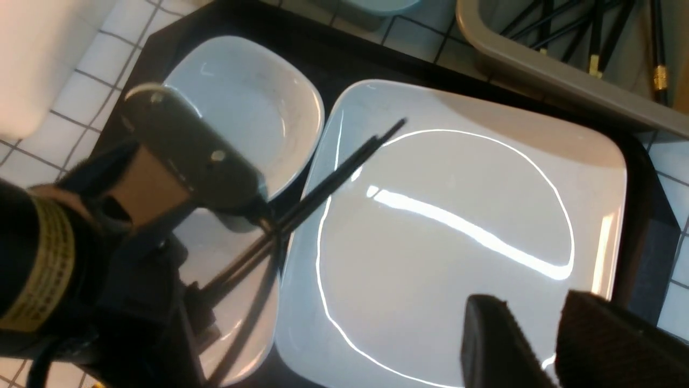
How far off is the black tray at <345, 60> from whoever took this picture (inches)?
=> 16.2 inches
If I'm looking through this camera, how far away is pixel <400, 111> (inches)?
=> 15.5 inches
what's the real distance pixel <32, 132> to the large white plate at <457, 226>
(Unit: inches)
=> 13.9 inches
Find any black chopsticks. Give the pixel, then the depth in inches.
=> <345, 164>, 15.4 inches
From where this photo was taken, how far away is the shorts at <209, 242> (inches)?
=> Not in frame
